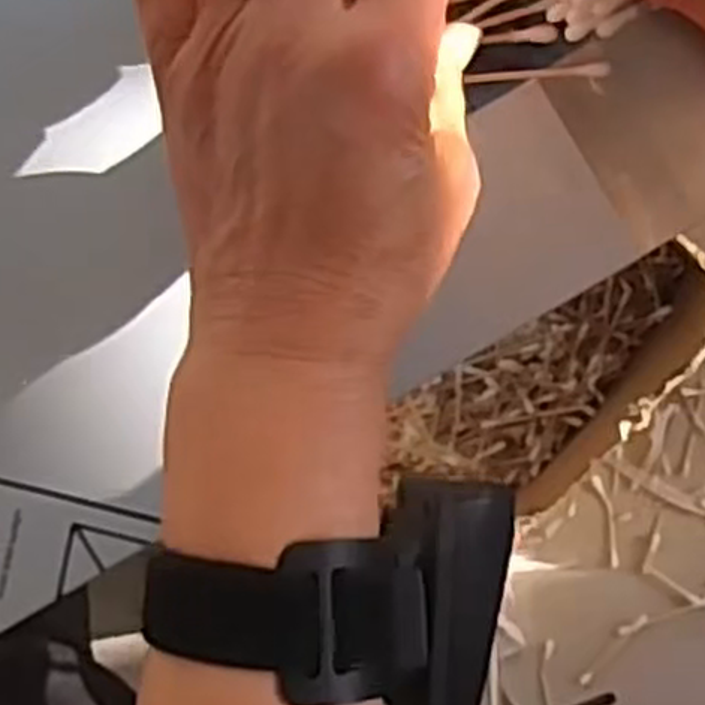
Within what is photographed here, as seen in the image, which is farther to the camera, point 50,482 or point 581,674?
point 581,674

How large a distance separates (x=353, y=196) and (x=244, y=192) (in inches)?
1.10

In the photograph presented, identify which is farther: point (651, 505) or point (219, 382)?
point (651, 505)

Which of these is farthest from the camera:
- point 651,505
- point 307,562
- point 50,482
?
point 651,505

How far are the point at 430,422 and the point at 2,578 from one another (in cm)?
39.2

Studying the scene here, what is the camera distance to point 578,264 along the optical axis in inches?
13.09

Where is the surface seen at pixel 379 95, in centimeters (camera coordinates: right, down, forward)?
(0.6, -6.1, 25.2)

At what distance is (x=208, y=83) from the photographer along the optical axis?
0.271 metres

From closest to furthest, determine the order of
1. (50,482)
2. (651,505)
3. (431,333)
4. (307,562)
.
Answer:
(307,562) → (431,333) → (50,482) → (651,505)

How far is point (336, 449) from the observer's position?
266mm

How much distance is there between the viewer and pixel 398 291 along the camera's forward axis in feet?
0.883

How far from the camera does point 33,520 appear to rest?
373mm

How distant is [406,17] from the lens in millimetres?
255

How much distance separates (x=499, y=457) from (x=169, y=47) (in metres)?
0.499

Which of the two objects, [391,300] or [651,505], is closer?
[391,300]

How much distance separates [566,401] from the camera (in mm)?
713

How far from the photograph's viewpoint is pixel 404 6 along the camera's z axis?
0.837ft

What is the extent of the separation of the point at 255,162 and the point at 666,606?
0.667m

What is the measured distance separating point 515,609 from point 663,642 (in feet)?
0.668

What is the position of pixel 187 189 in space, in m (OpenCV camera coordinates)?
(-0.043, -0.043, 0.284)

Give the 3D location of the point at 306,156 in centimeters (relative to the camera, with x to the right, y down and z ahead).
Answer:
(-1.1, -4.7, 25.6)

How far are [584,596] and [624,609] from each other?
3.2 centimetres

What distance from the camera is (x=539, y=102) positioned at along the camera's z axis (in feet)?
1.057
